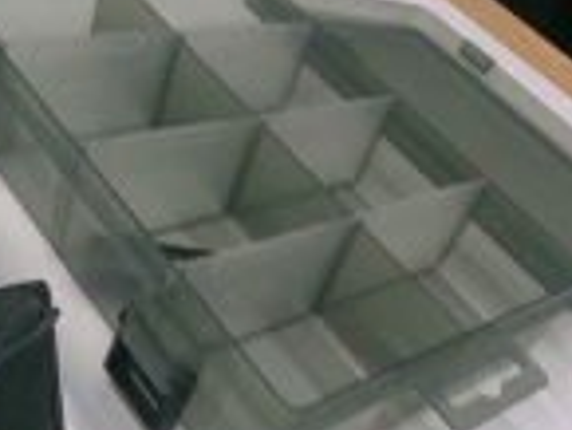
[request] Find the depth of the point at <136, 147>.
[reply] 24.6 cm or so.
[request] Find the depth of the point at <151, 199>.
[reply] 26.6 cm or so.
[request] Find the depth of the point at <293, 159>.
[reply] 26.2 cm or so.
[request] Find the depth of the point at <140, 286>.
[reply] 21.7 cm or so.
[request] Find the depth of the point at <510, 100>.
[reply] 43.6 cm or so.
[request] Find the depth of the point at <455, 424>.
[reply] 20.8 cm or so.
